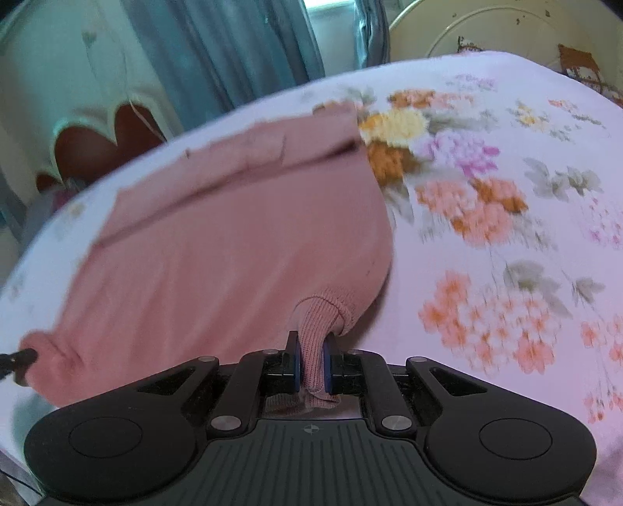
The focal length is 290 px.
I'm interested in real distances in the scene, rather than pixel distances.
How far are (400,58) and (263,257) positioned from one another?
5.051 ft

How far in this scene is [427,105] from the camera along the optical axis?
427 millimetres

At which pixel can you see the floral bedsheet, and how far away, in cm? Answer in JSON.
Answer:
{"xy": [506, 195], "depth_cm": 24.8}

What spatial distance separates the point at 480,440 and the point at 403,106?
0.535m

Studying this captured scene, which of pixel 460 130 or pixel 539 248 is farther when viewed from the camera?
pixel 460 130

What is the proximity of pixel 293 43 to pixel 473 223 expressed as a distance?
141.2 cm

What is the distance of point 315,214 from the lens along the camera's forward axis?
1.011 ft

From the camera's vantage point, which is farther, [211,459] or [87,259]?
[87,259]

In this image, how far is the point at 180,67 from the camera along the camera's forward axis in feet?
3.836

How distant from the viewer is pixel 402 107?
445 mm

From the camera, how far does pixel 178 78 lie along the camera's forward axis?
1.217m

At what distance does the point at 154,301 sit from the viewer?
289mm

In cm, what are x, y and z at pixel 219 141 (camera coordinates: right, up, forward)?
(-19.3, 27.1, 56.5)

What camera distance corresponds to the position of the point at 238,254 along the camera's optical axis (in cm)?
29.8

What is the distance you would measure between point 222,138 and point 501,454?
26.43 inches

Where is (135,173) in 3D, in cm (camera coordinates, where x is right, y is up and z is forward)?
(-48.4, 25.9, 67.3)

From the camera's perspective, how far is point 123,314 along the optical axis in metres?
0.293

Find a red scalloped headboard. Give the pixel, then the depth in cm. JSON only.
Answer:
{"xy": [101, 144], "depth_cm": 145.3}

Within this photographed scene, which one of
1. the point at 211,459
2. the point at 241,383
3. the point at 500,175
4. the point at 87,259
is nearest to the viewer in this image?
the point at 211,459
